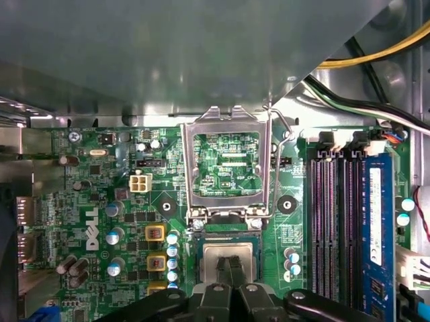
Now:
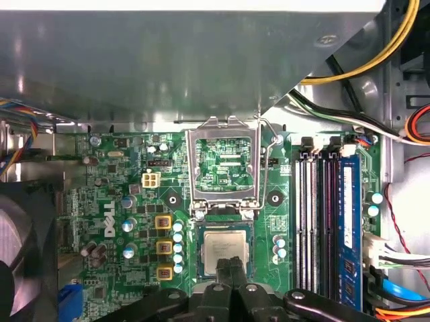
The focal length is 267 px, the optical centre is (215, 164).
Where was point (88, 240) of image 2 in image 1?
[67, 254]
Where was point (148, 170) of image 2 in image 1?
[138, 171]
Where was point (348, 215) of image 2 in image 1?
[376, 225]
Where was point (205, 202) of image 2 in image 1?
[205, 210]
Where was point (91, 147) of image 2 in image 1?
[70, 145]
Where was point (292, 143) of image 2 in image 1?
[307, 140]
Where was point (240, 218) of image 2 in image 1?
[246, 228]
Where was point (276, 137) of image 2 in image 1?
[290, 131]
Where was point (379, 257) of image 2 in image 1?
[413, 276]
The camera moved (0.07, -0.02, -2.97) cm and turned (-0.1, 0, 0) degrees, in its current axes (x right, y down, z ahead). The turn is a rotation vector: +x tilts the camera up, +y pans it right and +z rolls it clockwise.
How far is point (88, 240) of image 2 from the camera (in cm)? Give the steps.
In image 1: (67, 254)
Lens distortion: small
Without the rotation = (67, 254) rotated by (0.1, 0, 0) degrees = (67, 253)
Parallax in x = 67 - 88 = -21 px
Pixels from centre = 67 - 215 = -148 px
Depth = (focal length * move right - pixels from centre * move ahead) / parallax = (267 * 0.07 - (-148) * (-2.97)) / (-21) = (18.69 - 439.56) / (-21) = -420.87 / (-21) = 20.0 cm
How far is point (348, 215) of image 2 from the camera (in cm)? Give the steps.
In image 1: (376, 225)
Lens distortion: small
Without the rotation = (376, 225) rotated by (0.1, 0, 0) degrees = (376, 225)
Parallax in x = 376 - 348 = 28 px
Pixels from centre = 376 - 215 = 161 px
Depth = (focal length * move right - pixels from centre * move ahead) / parallax = (267 * 0.07 - 161 * (-2.97)) / 28 = (18.69 - (-478.17)) / 28 = 496.86 / 28 = 17.7 cm
